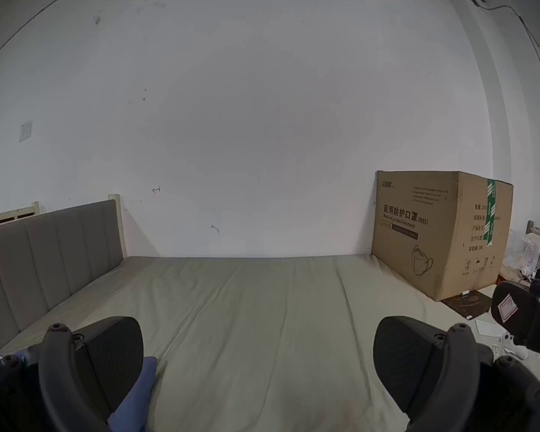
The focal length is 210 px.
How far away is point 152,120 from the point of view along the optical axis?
0.994m

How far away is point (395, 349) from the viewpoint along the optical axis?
0.065m

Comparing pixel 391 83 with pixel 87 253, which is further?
pixel 391 83

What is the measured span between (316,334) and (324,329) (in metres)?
0.032

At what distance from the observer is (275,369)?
1.351ft

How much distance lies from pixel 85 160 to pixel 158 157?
0.551m

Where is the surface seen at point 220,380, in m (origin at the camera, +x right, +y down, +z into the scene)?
(-0.103, 0.360, 0.369)

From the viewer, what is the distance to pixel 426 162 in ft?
3.764

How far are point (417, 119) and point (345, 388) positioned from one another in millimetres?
1480

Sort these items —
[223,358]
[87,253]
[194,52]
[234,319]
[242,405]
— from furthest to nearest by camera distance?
[194,52] → [87,253] → [234,319] → [223,358] → [242,405]

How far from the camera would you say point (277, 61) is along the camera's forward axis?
38.84 inches

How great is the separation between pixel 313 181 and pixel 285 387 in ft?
3.160

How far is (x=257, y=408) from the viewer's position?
11.95 inches

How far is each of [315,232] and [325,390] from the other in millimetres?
884

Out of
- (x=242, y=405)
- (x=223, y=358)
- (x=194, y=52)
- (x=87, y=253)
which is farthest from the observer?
(x=194, y=52)

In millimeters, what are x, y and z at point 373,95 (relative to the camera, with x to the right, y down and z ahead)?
(624, -716, 1053)

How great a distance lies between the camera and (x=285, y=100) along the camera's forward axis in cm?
103.6

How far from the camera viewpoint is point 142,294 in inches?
27.22

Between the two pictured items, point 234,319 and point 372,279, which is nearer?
point 234,319

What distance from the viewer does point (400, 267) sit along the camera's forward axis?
90.9cm

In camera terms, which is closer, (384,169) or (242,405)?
(242,405)

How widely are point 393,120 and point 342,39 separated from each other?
592mm

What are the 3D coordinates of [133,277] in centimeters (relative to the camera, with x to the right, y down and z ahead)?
(-62.8, 28.4, 82.6)
